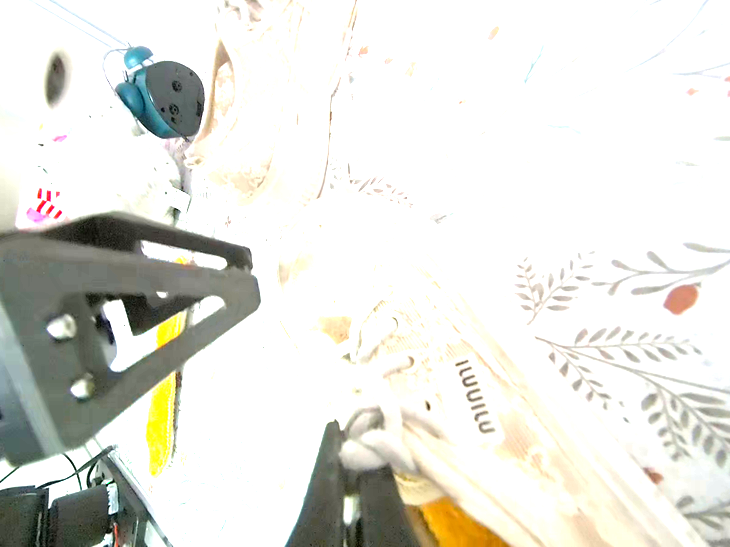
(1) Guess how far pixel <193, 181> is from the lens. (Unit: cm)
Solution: 41.2 cm
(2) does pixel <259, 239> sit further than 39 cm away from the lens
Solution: no
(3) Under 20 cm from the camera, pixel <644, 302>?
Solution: yes
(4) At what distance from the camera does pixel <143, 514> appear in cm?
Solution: 35.0 cm
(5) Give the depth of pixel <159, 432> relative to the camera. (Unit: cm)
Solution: 33.5 cm
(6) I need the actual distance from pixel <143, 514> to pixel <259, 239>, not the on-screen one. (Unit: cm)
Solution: 33.8 cm
